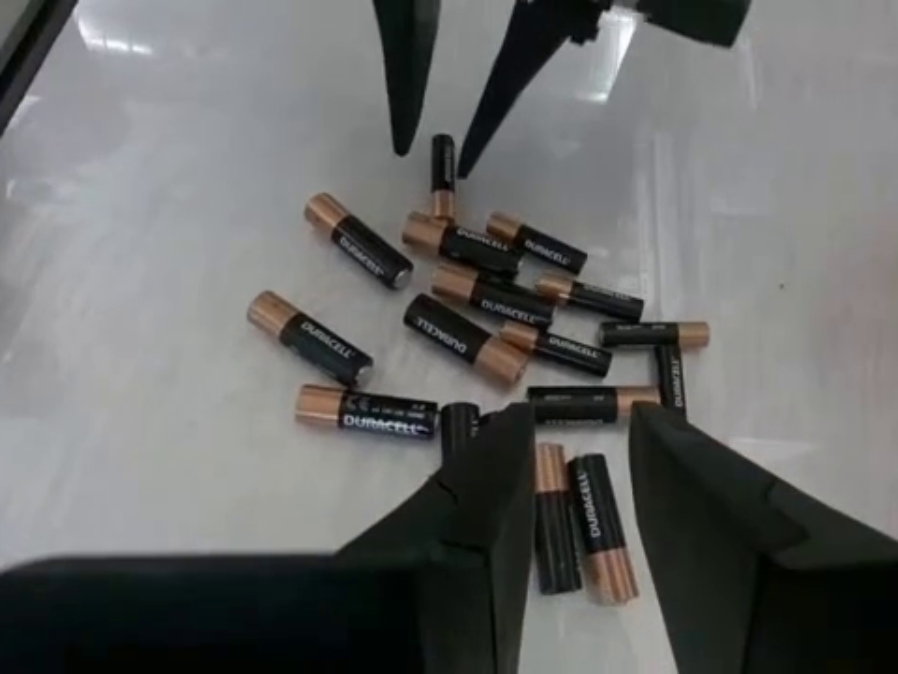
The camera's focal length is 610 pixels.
<question>How far does the arm still need to advance before the fingertips are even with the small battery at (388, 414)? Give it in centimeters.</question>
<answer>about 8.9 centimetres</answer>
<question>What lateral offset separates the small battery at (388, 414) from the gripper's fingertips? Give it in centimeters.</question>
<answer>left: 5.7 centimetres</answer>
